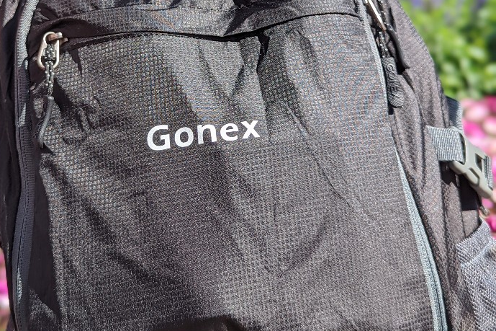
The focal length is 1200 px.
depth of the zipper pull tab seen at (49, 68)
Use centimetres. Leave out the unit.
72.7
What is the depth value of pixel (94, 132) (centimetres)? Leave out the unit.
71.1
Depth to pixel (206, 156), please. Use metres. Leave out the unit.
0.691
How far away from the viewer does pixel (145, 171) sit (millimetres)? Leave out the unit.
694
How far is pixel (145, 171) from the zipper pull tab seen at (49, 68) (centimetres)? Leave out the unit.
9.0
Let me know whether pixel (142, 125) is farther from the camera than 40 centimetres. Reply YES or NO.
YES
